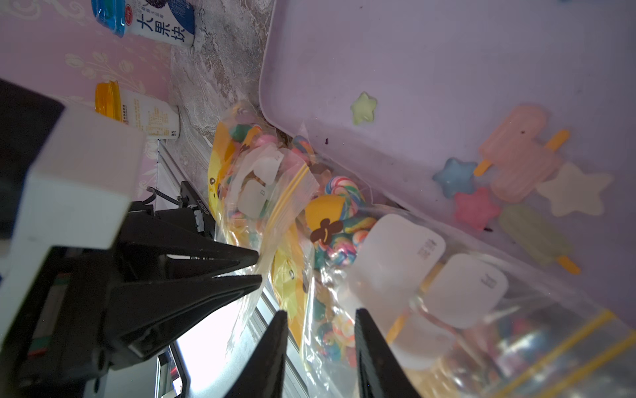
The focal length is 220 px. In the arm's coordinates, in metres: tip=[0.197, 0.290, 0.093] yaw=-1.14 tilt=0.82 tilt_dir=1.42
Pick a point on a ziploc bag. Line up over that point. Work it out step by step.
Ziploc bag: pixel (487, 329)
Going straight down, the gripper lands at: (351, 300)
Offset right in the image ≈ 0.054 m
Offset up in the image ≈ 0.006 m, after correcting for the viewing angle (in raw pixels, the point is below the landing spot)
Image right, in the arm's axes = (cos(yaw), sin(yaw)) = (cos(-1.14), sin(-1.14)) = (0.418, -0.909)
Image up, in the arm's axes = (-sin(yaw), cos(yaw)) = (0.909, 0.418)
Move = offset right × image right + offset up × image up = 0.054 × (0.418, -0.909) + 0.006 × (0.909, 0.418) = (0.028, -0.047) m
Goal = tip + move = (0.197, 0.290) + (0.028, -0.047) = (0.225, 0.243) m
Length of the move = √(0.028² + (-0.047)²) = 0.055 m
Lined up before moving (within 0.02 m)? 0.055 ≥ 0.02, so no
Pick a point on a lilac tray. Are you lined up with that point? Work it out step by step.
Lilac tray: pixel (449, 61)
Going straight down, the gripper lands at: (351, 300)
Offset right in the image ≈ 0.029 m
Offset up in the image ≈ 0.120 m
Image right, in the arm's axes = (cos(yaw), sin(yaw)) = (cos(-1.14), sin(-1.14)) = (0.418, -0.909)
Image up, in the arm's axes = (-sin(yaw), cos(yaw)) = (0.909, 0.418)
Move = offset right × image right + offset up × image up = 0.029 × (0.418, -0.909) + 0.120 × (0.909, 0.418) = (0.121, 0.024) m
Goal = tip + move = (0.197, 0.290) + (0.121, 0.024) = (0.318, 0.314) m
Length of the move = √(0.121² + 0.024²) = 0.123 m
Lined up (within 0.02 m)? 0.123 ≥ 0.02, so no
